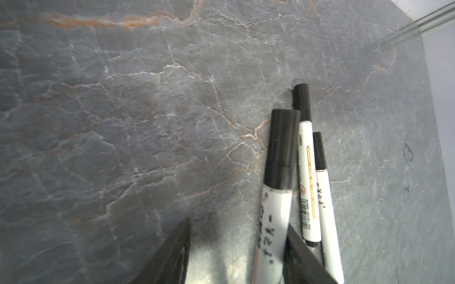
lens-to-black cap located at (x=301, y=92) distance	6.0 inches
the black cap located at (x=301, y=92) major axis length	1.3 inches
